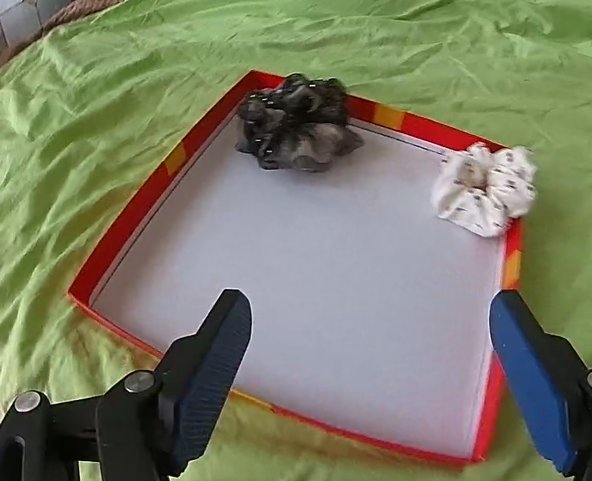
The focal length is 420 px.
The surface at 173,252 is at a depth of 292 mm.
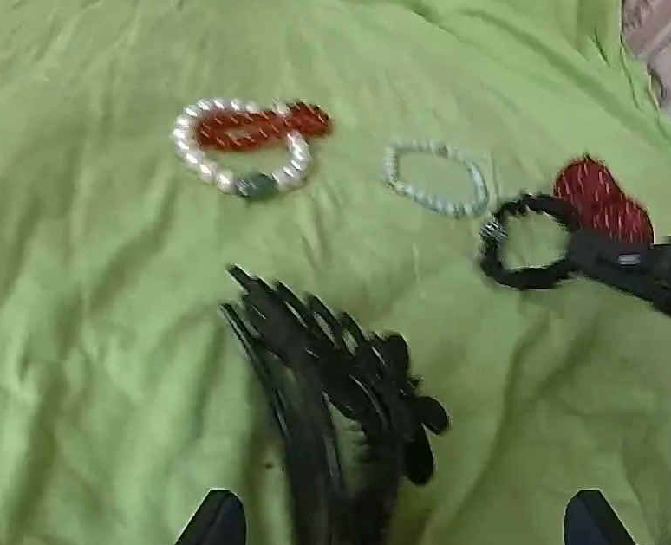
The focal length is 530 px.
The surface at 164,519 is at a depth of 131 mm.
